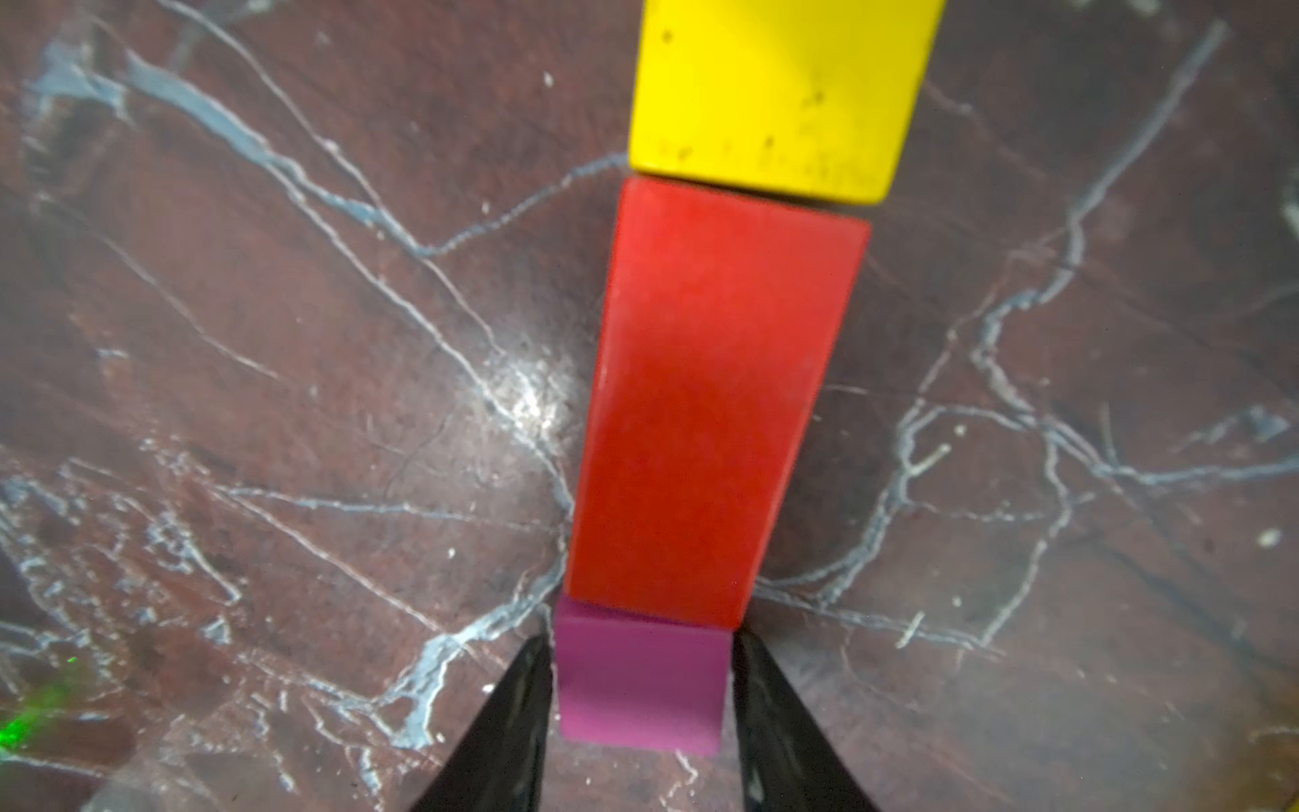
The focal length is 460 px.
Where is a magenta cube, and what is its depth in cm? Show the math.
Pixel: (640, 686)
Edges: (557, 666), (727, 687)
Size in pixels = sqrt((727 - 557)**2 + (687 - 666)**2) = 171 px
True size ~ 3.0 cm
Depth = focal length * true size / size in pixels = 460 * 3.0 / 171 = 8.1 cm
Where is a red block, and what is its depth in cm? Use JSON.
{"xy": [710, 407], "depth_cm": 6.1}
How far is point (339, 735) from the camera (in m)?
0.117
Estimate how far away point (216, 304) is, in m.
0.079
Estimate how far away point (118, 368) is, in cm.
8.5
